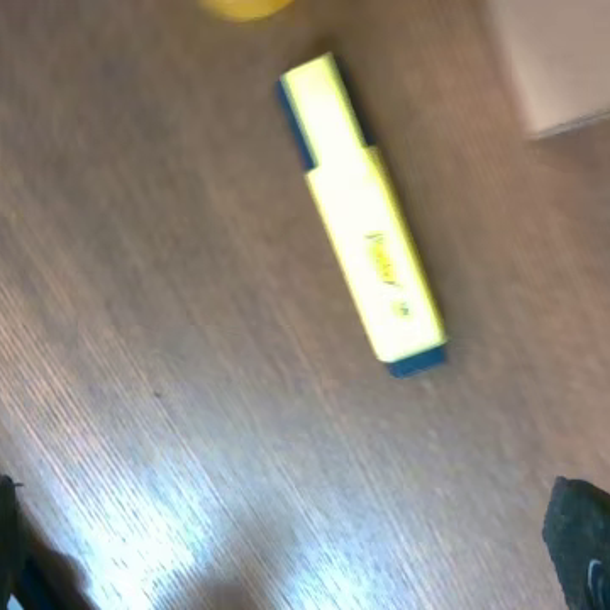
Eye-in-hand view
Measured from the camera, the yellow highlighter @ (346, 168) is 0.20 meters away.
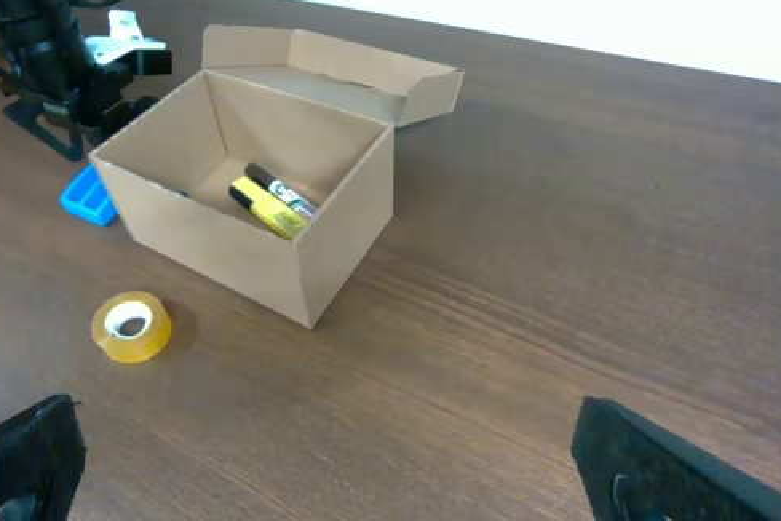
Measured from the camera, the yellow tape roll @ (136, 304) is 0.41 meters away.
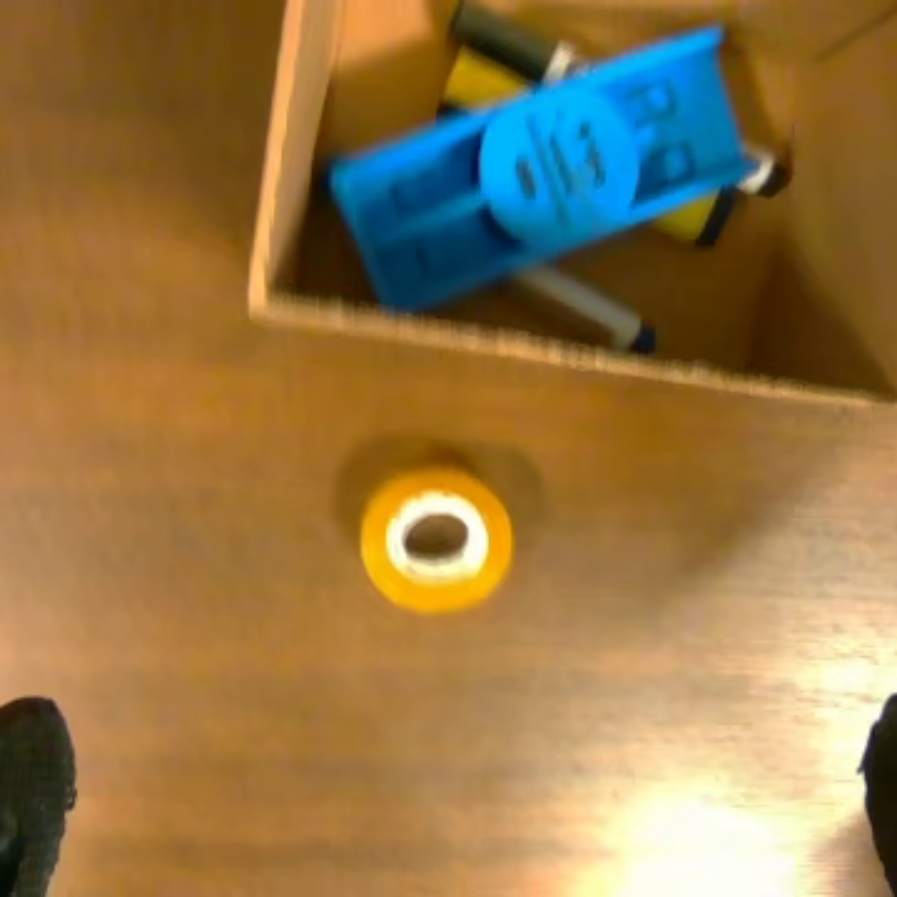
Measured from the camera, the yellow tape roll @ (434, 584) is 0.31 meters away.
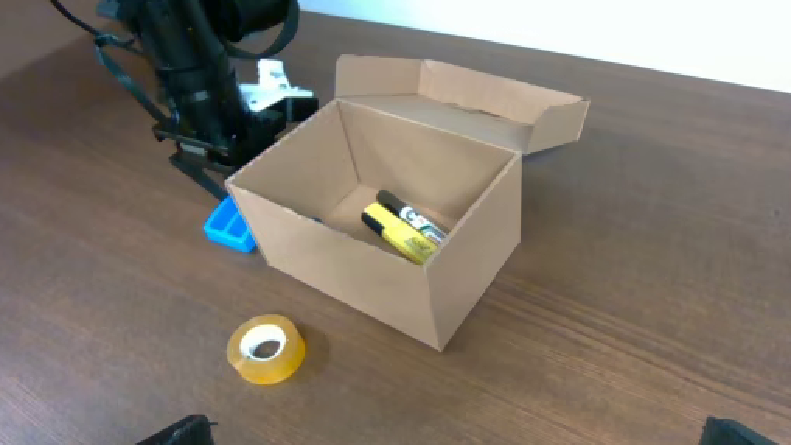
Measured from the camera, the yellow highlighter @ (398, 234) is 0.47 meters away.
